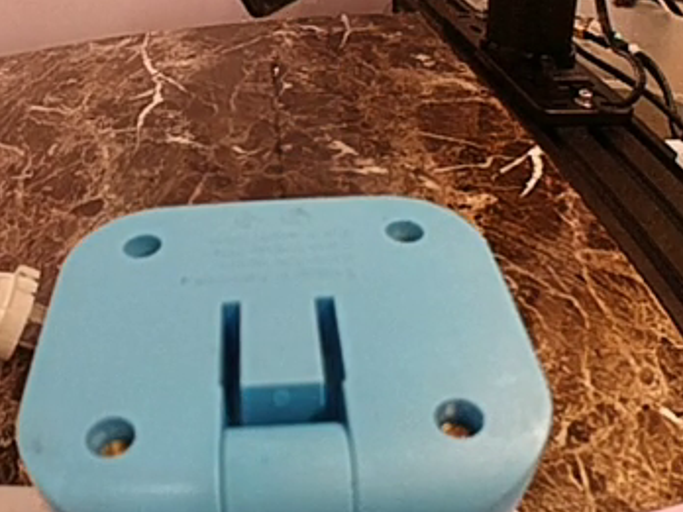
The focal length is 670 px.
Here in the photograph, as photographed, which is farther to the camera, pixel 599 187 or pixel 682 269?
pixel 599 187

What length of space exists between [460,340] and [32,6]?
2.087 feet

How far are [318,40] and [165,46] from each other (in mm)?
122

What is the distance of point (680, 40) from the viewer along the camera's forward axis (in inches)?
21.51

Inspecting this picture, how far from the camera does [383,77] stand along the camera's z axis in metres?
0.44

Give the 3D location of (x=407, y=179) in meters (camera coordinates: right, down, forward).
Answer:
(0.033, -0.038, 0.331)

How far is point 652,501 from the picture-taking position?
184 millimetres

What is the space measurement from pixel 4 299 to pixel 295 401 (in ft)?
0.54

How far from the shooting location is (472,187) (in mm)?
326

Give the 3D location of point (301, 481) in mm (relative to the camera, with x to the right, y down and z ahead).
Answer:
(-4, 24, 69)

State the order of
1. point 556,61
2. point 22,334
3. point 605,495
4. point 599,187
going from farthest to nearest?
1. point 556,61
2. point 599,187
3. point 22,334
4. point 605,495

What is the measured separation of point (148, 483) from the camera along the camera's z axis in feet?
0.22

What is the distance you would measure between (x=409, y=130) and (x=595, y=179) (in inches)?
4.22

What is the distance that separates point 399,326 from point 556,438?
0.463 ft

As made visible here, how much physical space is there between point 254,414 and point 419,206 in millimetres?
46

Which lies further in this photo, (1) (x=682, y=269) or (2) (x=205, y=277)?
(1) (x=682, y=269)

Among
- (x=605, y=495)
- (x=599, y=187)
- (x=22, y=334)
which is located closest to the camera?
(x=605, y=495)

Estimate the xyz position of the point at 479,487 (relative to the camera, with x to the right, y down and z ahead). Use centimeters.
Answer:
(1.6, 2.5, 7.1)

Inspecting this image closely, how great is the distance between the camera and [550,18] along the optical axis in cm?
42.0

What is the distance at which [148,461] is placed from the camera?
0.07 meters

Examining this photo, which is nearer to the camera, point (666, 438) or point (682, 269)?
point (666, 438)

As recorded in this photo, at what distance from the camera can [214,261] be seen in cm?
9.6

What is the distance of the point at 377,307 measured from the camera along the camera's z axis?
0.09 m
